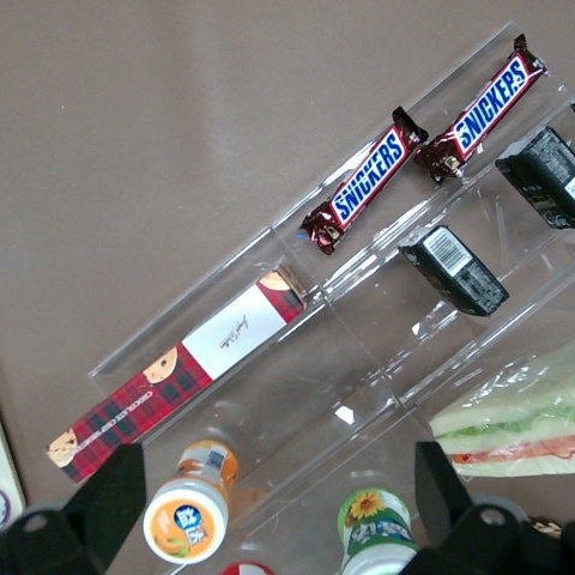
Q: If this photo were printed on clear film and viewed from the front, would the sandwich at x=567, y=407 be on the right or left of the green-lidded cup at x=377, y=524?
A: right
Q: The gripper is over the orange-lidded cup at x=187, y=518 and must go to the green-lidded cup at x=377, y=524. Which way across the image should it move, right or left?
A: right
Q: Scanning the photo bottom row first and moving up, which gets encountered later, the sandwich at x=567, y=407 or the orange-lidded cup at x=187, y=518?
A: the sandwich
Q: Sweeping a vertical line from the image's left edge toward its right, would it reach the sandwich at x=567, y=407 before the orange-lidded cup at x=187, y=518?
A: no
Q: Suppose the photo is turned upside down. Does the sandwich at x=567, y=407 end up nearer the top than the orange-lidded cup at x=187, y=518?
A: no
